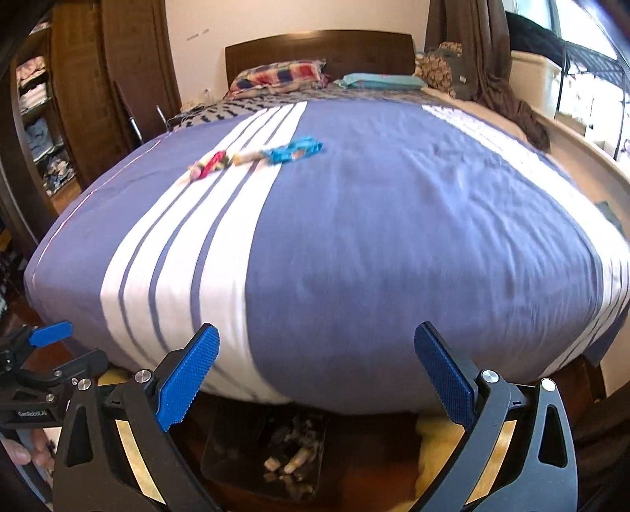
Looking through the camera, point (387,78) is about 117.4 centimeters away.
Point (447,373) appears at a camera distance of 7.1 centimeters.
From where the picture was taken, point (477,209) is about 22.0 centimeters away.
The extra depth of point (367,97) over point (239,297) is 70.6 centimeters.
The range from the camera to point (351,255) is 18.8 centimeters.
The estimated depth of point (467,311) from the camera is 16.1 centimeters.
